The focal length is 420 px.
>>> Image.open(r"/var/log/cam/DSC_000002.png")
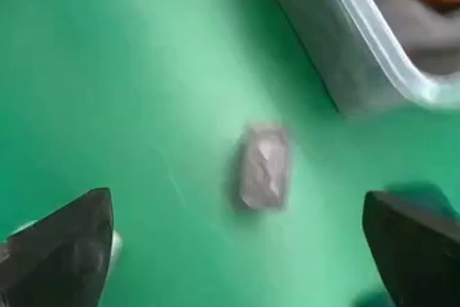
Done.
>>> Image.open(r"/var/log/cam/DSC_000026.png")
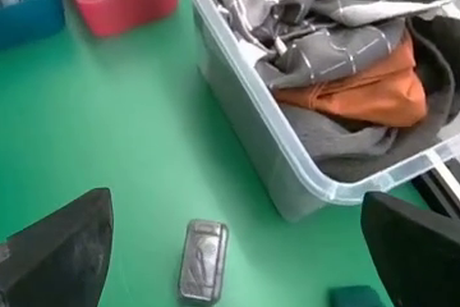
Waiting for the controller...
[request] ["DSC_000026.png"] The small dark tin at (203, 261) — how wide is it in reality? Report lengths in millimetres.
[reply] Somewhere near 31 mm.
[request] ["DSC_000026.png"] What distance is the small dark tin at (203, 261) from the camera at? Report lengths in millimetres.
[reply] Around 301 mm.
